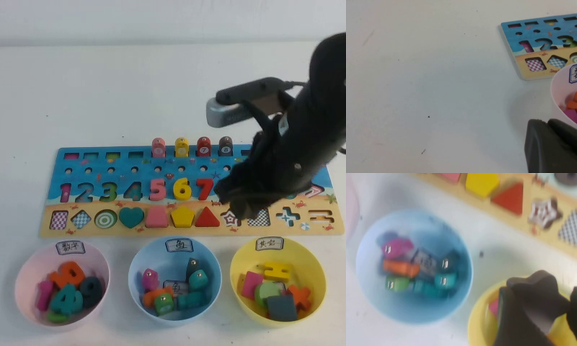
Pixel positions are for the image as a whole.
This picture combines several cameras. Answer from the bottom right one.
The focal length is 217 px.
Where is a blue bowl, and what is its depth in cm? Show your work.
Location: (371, 292)
Endpoints: (376, 221), (450, 312)
Size in the image = √((450 − 376)² + (312 − 221)²) = 117 px
Real size ≈ 11.8 cm
Depth = focal length × real size ÷ size in the image = 217 × 11.8 ÷ 117 = 21.9 cm
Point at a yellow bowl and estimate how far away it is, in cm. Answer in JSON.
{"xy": [477, 324], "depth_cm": 24.1}
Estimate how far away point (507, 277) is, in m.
0.249
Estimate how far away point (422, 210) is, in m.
0.256
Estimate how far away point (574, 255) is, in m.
0.228
